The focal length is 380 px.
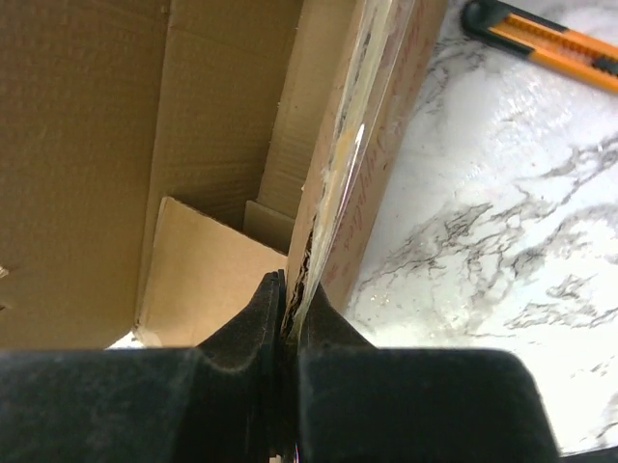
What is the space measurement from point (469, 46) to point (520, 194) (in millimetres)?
120

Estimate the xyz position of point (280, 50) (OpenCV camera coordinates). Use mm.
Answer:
(-26, -152, 311)

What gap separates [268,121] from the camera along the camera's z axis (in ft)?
1.098

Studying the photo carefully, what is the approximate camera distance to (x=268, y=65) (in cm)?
30.7

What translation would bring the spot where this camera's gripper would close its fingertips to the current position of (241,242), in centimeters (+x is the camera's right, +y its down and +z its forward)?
(-3.9, -1.4, 9.5)

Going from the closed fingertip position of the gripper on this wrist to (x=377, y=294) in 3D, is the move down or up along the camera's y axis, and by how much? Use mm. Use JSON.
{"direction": "down", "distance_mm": 36}

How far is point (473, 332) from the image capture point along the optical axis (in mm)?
319

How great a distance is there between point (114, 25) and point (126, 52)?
0.048ft

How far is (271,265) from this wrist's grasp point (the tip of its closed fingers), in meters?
0.088

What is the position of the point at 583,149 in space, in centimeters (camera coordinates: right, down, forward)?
(19.4, -6.1, 26.6)

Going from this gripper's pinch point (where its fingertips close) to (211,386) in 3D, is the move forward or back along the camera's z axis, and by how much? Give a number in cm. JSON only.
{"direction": "back", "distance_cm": 10.5}

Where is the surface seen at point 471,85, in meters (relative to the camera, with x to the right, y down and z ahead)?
(0.123, -0.115, 0.290)

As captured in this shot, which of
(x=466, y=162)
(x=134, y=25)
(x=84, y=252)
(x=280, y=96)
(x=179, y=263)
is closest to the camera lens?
(x=134, y=25)

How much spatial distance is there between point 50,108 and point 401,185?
0.250 metres

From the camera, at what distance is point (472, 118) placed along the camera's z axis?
0.963 feet

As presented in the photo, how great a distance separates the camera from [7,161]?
17.3 centimetres

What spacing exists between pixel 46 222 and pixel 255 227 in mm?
166

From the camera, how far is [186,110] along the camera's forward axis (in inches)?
10.18

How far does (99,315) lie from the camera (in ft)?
0.845

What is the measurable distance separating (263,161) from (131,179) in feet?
0.433

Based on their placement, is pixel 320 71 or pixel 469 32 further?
pixel 320 71

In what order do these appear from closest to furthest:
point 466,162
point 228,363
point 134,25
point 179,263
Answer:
point 228,363
point 134,25
point 179,263
point 466,162

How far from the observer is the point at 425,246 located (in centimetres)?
32.5

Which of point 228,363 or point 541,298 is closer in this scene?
point 228,363

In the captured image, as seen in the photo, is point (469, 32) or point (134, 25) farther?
point (469, 32)

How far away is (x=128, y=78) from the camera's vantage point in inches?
8.46

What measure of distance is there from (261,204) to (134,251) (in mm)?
117
